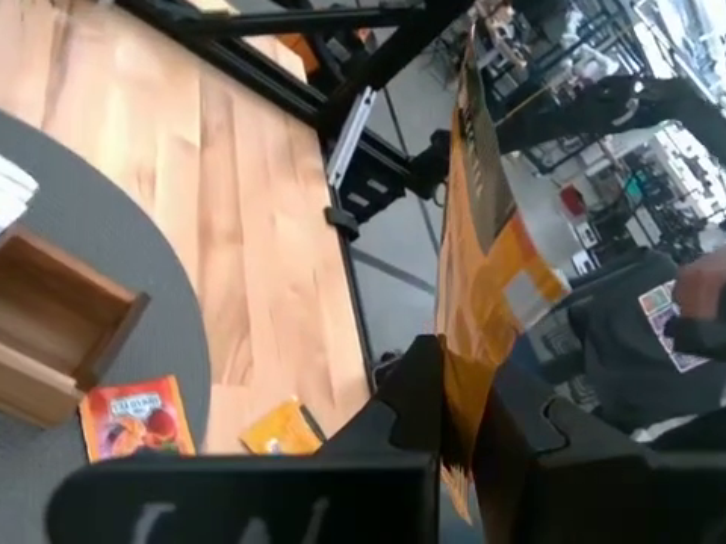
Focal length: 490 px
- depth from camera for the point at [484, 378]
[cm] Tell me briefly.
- Somewhere near 7.4 centimetres.
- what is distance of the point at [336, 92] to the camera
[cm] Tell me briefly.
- Roughly 73.3 centimetres from the viewpoint.
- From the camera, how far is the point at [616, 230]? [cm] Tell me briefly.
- Around 445.9 centimetres.
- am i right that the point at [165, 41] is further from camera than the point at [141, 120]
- yes
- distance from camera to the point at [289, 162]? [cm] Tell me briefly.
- Approximately 66.4 centimetres.
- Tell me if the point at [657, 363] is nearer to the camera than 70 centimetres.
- no
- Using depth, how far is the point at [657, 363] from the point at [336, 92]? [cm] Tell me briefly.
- 141.4 centimetres
